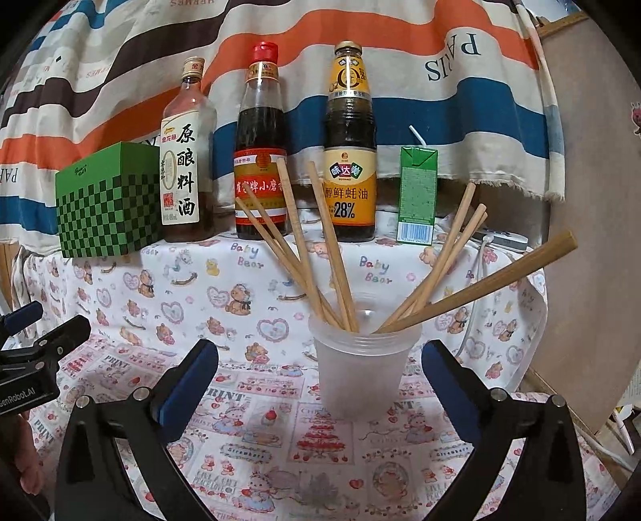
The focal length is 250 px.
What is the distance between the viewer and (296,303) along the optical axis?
0.864ft

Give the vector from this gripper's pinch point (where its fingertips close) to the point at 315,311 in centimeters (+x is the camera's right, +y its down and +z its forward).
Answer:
(-0.6, -0.3, 7.1)

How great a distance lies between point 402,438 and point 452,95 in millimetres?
388

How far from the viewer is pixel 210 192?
28.6cm

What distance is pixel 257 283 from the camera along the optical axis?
25.6cm

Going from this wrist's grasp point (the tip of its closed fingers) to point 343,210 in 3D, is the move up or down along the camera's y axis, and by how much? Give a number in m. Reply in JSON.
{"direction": "up", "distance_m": 0.099}

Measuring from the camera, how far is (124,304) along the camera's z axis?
0.264m

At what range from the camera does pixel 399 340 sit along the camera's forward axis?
0.542ft

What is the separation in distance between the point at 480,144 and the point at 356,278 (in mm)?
194

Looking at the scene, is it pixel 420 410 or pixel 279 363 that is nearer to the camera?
pixel 420 410

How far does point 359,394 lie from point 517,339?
0.283m

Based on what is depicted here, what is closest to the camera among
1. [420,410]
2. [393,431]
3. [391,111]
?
[393,431]

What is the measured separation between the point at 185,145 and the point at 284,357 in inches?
11.22

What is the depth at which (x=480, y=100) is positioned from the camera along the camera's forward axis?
6.51 inches

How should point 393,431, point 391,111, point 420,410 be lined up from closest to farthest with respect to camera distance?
point 393,431
point 420,410
point 391,111

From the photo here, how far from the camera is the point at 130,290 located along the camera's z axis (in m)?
0.258

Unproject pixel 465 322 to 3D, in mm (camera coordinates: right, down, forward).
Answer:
(188, 67, 274)

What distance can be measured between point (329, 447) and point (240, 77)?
1.379 ft

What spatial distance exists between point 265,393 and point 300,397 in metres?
0.038

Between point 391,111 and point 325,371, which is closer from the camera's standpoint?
point 325,371

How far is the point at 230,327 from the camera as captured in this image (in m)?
0.271

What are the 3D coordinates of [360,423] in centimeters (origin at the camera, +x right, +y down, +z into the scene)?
(3.7, 14.4, 19.7)

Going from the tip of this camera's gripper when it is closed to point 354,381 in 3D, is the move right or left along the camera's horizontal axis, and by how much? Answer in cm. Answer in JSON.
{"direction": "right", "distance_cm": 2.6}

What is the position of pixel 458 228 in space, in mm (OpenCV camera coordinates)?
(118, -36, 185)

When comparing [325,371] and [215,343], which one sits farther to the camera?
[215,343]

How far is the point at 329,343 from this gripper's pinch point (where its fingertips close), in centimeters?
5.0

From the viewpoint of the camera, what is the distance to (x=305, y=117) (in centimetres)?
25.6
